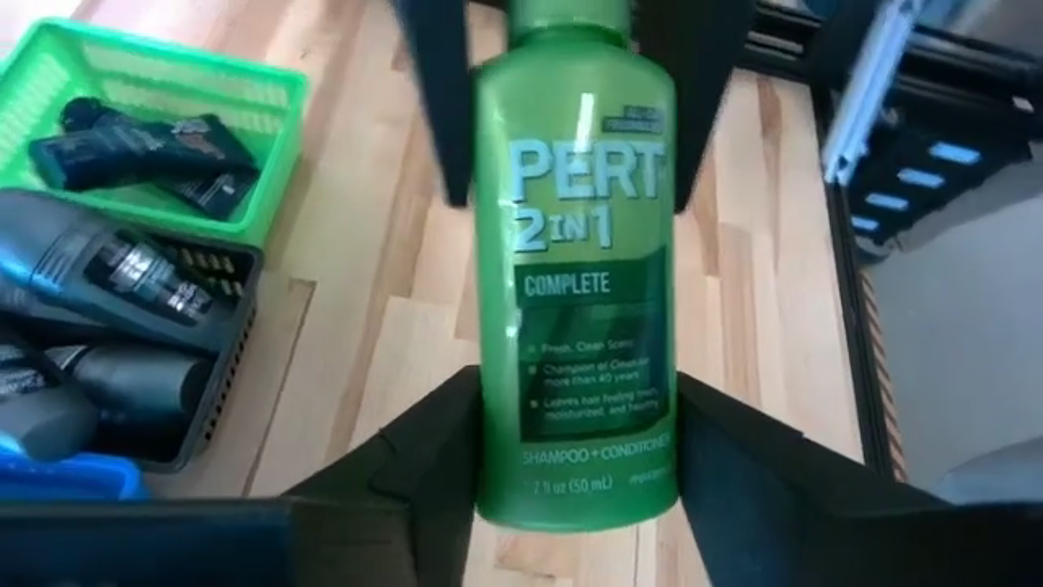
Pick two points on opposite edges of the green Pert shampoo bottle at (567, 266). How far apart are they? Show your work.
Actual size ≈ 3.2 cm
Endpoints: (478, 266), (672, 266)
Apparent size = 672 - 478 = 194 px
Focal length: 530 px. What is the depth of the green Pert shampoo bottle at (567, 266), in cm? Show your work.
Depth = focal length × actual size / apparent size = 530 × 3.2 / 194 = 8.7 cm
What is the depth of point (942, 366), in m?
1.303
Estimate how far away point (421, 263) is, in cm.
34.0
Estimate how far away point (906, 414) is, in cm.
135.8
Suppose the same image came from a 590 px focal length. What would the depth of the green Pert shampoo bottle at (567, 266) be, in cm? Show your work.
Depth = focal length × actual size / apparent size = 590 × 3.2 / 194 = 9.7 cm
